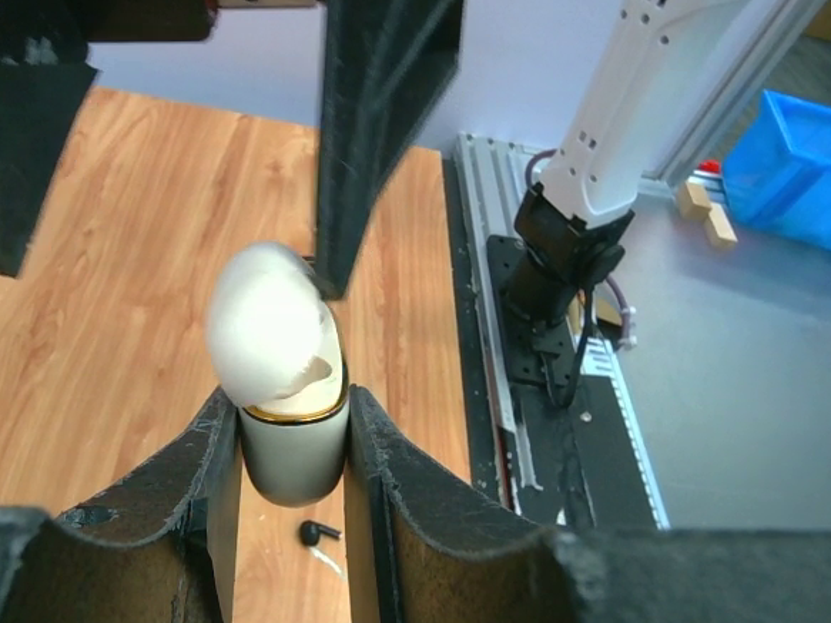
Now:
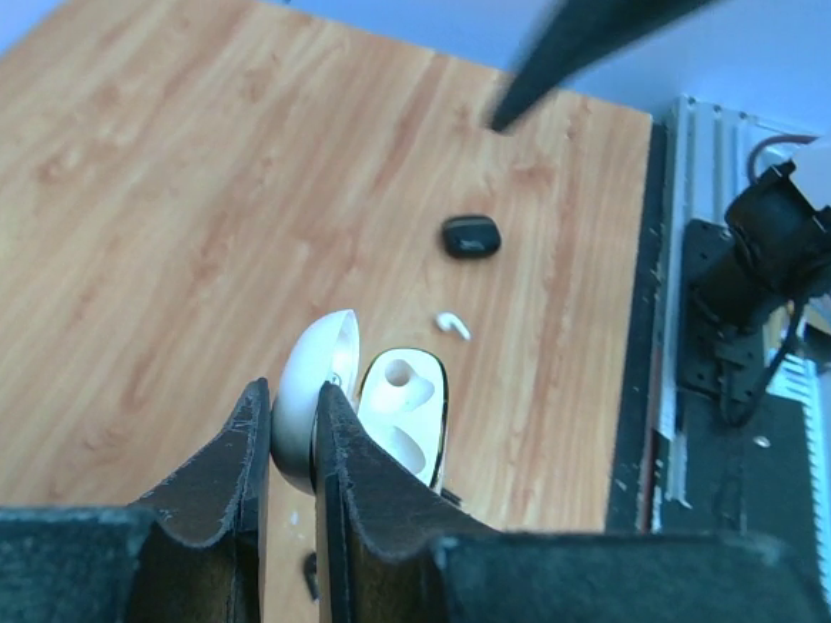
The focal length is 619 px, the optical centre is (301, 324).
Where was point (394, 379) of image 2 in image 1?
moved
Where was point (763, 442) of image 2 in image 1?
[587, 417]
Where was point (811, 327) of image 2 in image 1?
[599, 316]
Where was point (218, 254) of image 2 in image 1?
[48, 332]
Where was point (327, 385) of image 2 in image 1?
moved
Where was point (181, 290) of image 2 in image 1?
[11, 376]
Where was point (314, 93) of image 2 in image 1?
[127, 162]
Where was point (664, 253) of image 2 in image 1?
[475, 268]
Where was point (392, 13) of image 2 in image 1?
[193, 82]
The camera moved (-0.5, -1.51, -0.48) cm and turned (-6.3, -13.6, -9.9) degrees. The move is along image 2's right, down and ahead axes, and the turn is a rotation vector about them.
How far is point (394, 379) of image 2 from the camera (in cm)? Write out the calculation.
Match in image 1: it moved, so can't triangulate
Depth by eye ≈ 16.4 cm
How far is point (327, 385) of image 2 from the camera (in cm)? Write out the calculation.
Match in image 1: it moved, so can't triangulate
Depth by eye ≈ 14.0 cm
